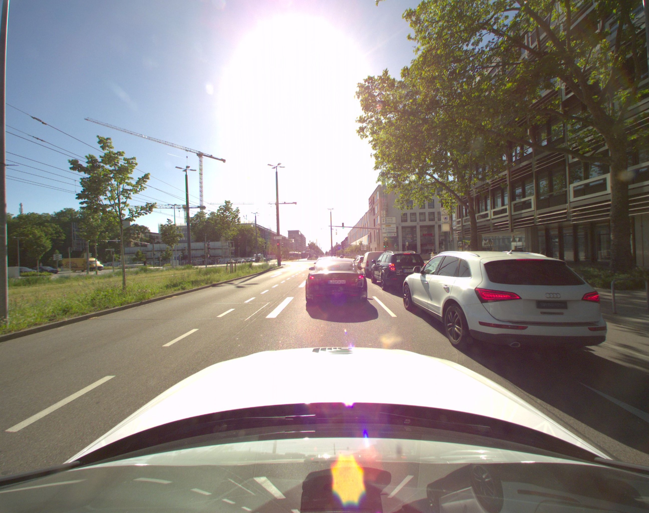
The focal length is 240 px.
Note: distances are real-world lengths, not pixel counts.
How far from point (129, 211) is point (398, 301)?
10962 mm

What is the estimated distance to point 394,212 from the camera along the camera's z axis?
68826 mm

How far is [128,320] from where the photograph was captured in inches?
231

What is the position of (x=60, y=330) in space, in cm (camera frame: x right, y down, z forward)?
(-572, 158, 516)

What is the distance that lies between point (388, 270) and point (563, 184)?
65.7 feet

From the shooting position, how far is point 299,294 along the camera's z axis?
9.53 m

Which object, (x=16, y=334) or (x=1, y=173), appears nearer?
(x=16, y=334)

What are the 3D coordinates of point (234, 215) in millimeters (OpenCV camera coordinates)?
(-7665, -3157, 19607)

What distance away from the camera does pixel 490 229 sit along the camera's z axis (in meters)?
24.1

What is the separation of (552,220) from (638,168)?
198 inches

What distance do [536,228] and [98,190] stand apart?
2834 cm

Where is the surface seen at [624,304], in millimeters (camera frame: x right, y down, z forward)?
(8181, 1345, 6733)

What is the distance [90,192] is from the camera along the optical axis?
327 inches

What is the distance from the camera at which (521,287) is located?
342cm

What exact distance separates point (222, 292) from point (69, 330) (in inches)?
216

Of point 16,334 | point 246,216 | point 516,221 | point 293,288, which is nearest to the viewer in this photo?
point 16,334

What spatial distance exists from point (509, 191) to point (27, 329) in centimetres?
2768

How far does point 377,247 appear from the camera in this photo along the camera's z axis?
74.9 metres

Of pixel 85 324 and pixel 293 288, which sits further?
pixel 293 288

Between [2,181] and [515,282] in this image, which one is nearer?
[515,282]

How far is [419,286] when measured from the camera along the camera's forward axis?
584 cm

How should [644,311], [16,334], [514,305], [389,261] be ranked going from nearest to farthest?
[514,305], [16,334], [644,311], [389,261]

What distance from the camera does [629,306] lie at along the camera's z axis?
21.2ft
